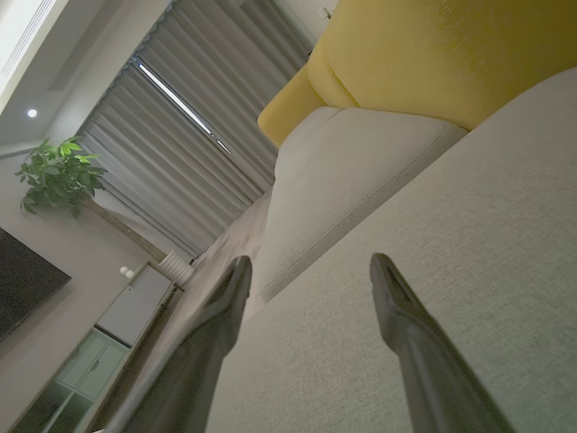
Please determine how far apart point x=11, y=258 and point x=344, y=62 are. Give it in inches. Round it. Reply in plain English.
Point x=11, y=258 and point x=344, y=62 are 110 in apart.
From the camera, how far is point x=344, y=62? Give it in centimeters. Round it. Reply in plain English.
The range from the camera to point x=344, y=62 is 114 cm.
